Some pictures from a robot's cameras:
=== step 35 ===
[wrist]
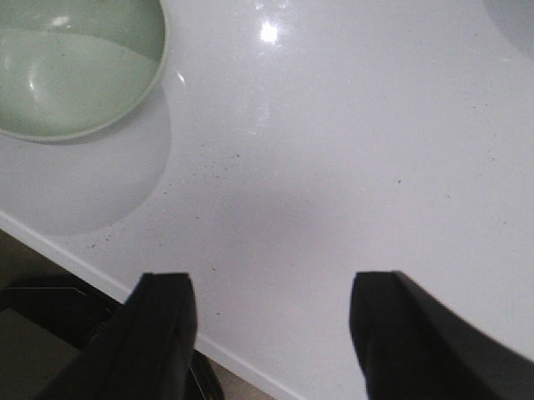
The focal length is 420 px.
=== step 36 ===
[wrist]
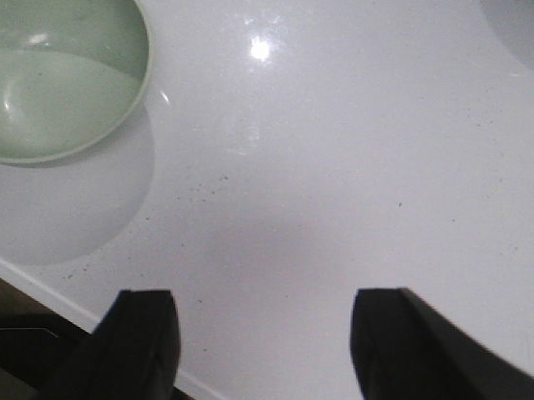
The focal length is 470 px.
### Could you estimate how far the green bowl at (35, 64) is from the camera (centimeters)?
30.8 centimetres

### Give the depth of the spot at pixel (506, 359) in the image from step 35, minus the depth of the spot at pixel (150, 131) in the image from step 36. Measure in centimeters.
-24.3 centimetres

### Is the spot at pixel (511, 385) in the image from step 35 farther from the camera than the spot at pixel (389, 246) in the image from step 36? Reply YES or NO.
NO

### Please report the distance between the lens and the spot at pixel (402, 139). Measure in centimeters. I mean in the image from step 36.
33.5 centimetres

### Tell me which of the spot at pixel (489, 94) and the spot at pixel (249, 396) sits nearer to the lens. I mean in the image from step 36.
The spot at pixel (249, 396)

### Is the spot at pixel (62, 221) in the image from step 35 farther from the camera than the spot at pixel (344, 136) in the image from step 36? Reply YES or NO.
NO

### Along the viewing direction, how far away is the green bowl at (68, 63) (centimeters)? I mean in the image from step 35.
29.4 centimetres

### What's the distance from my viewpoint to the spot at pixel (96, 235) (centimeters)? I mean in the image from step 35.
28.5 centimetres

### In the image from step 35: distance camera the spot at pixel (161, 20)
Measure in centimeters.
25.8 centimetres

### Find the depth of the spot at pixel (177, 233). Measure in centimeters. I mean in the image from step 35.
29.0 centimetres

